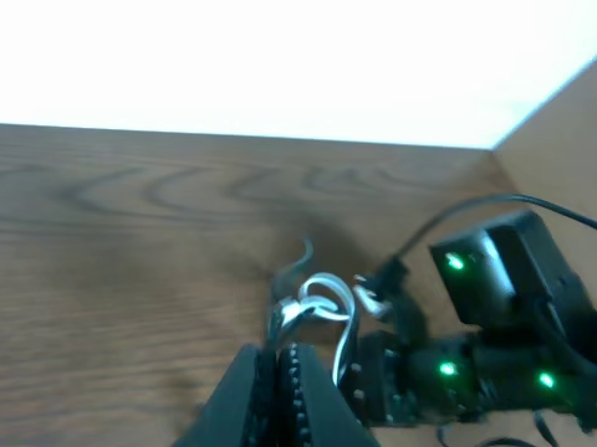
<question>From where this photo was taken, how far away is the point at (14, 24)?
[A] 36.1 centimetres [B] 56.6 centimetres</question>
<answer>[A]</answer>
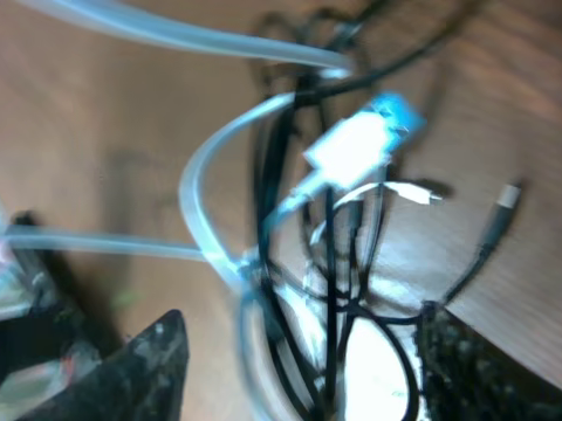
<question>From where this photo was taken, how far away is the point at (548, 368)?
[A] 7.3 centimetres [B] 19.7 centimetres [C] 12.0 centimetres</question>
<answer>[B]</answer>
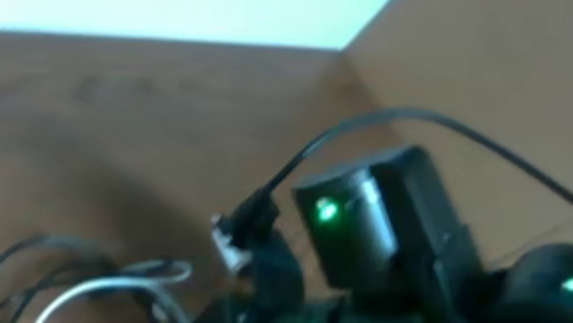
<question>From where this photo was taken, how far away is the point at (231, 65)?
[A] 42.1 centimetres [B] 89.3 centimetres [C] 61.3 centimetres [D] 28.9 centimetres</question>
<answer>[B]</answer>
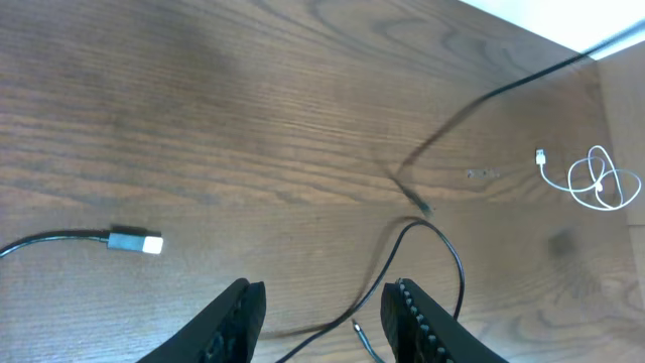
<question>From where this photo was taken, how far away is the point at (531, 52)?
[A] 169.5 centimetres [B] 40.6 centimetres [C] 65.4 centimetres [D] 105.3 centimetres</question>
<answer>[C]</answer>
